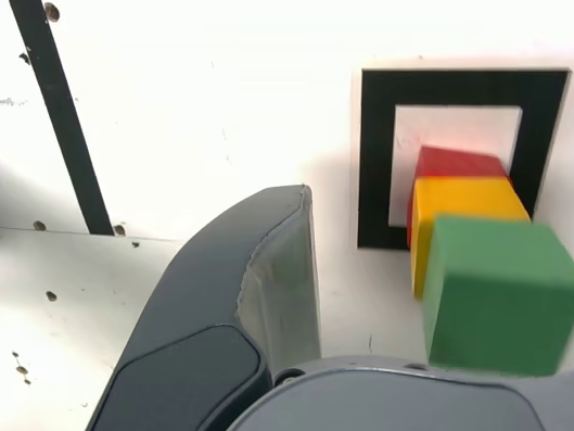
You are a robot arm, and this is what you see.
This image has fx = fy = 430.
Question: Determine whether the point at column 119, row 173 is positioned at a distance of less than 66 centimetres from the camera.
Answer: yes

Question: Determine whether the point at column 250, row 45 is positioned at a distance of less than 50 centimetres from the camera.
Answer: yes

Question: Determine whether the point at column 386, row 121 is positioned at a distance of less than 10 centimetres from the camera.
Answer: no

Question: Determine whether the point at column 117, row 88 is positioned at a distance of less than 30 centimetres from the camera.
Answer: yes

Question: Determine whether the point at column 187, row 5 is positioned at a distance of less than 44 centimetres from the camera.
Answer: yes

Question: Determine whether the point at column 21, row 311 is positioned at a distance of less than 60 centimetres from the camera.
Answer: yes

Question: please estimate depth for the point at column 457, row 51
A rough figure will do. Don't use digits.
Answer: twenty centimetres

